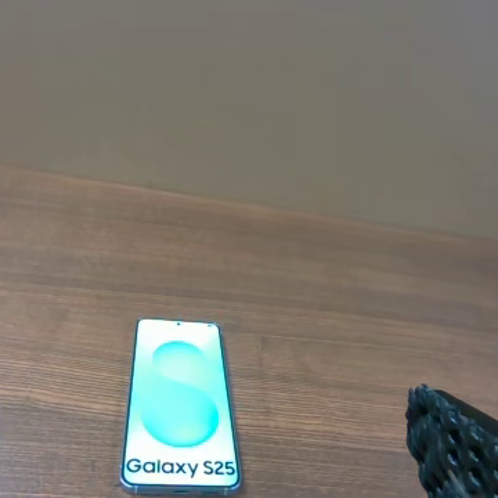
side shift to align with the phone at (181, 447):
16 millimetres left.
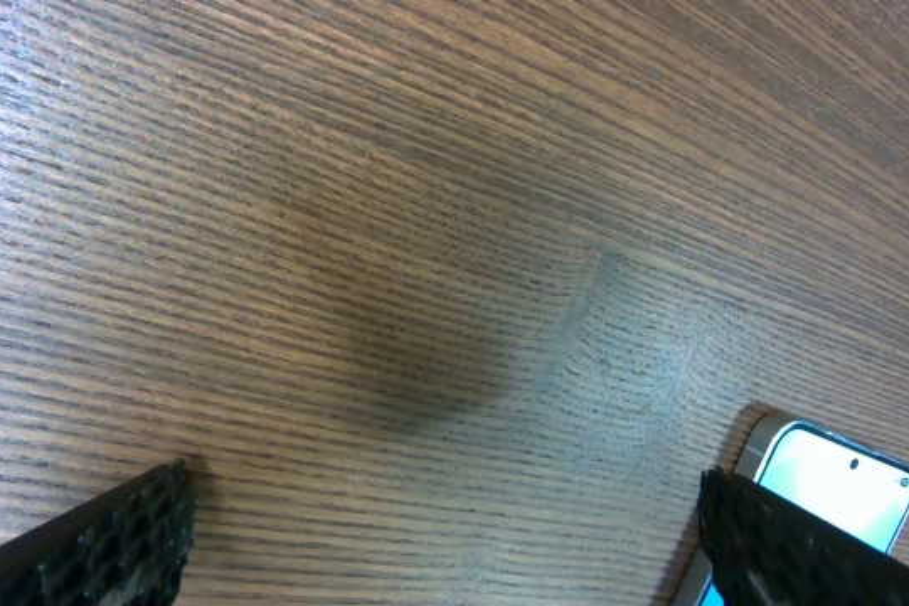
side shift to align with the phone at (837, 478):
111 millimetres right.
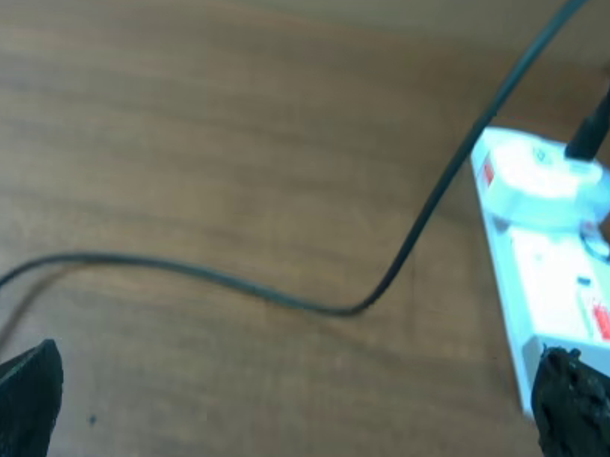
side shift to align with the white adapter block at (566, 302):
131 millimetres right.
